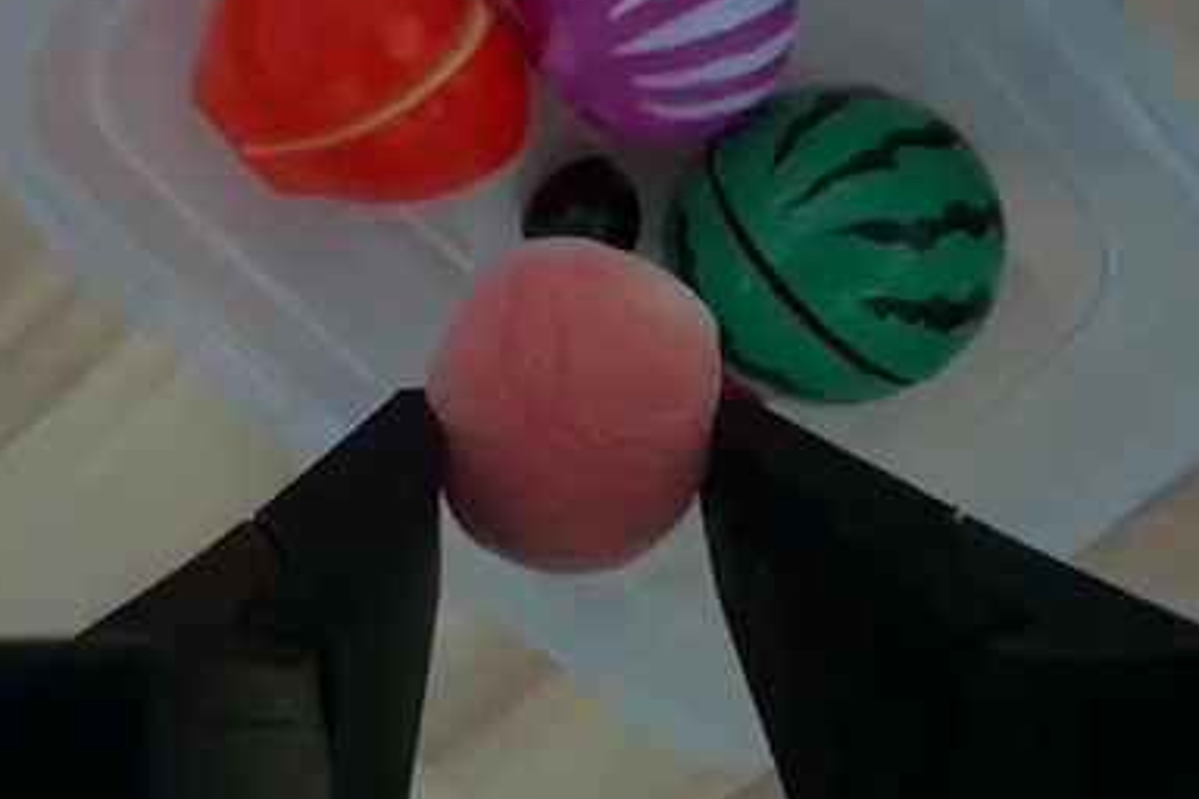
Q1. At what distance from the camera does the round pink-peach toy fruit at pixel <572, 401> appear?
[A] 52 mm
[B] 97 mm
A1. [B] 97 mm

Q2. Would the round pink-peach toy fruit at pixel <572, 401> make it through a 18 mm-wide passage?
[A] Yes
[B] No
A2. [B] No

